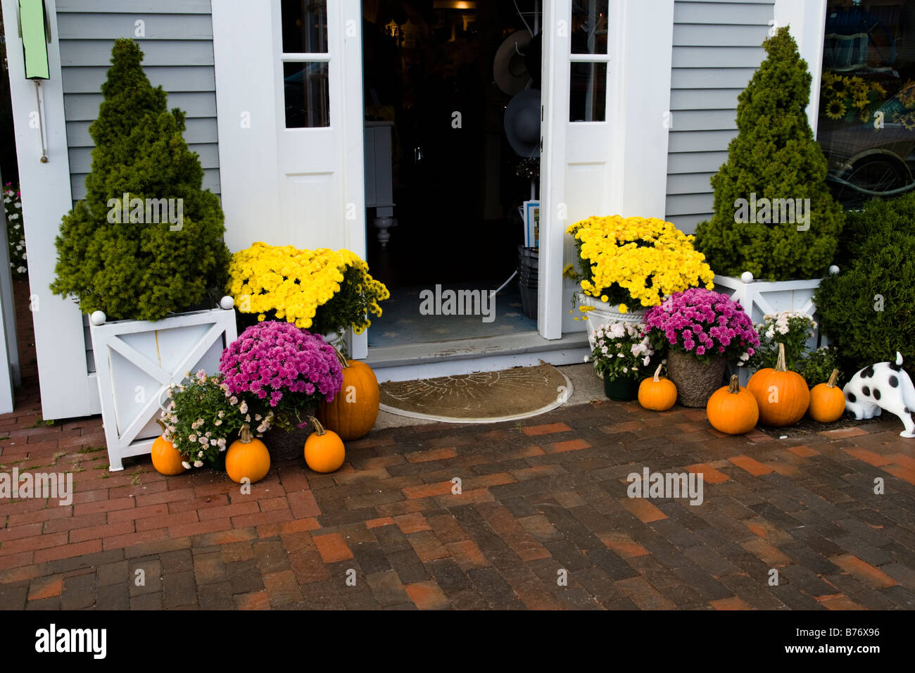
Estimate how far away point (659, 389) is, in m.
4.75
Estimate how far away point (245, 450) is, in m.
3.85
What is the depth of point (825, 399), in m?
4.61
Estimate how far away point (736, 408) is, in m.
4.39
